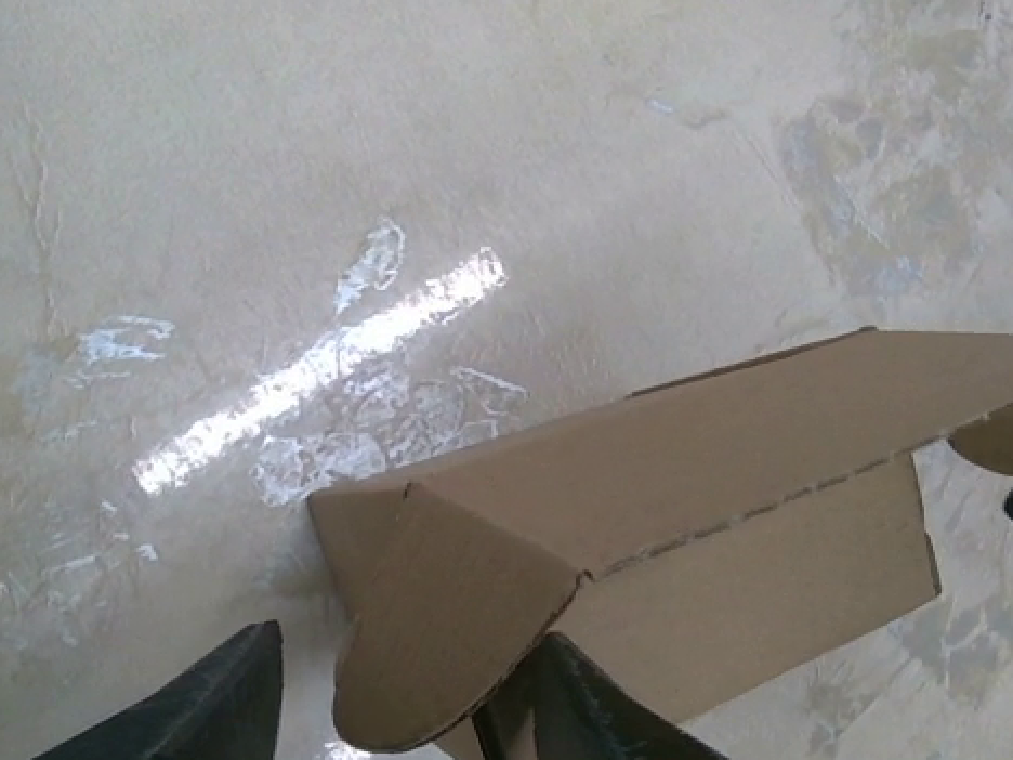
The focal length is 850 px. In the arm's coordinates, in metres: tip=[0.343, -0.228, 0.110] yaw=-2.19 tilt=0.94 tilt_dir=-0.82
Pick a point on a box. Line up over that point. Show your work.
Box: pixel (732, 564)
Where the gripper would land: (404, 644)
Gap right in the picture ≈ 0.064 m
Gap up in the picture ≈ 0.015 m
Picture right, in the arm's axes = (cos(yaw), sin(yaw)) = (cos(-2.19), sin(-2.19)) = (-0.580, -0.814)
Picture up, in the arm's axes = (-sin(yaw), cos(yaw)) = (0.814, -0.580)
Move = gap right × picture right + gap up × picture up = 0.064 × (-0.580, -0.814) + 0.015 × (0.814, -0.580) = (-0.025, -0.061) m
Goal = tip + move = (0.343, -0.228) + (-0.025, -0.061) = (0.318, -0.289) m
Length of the move = √((-0.025)² + (-0.061)²) = 0.066 m
Already lined up (within 0.02 m)? 0.066 ≥ 0.02, so no
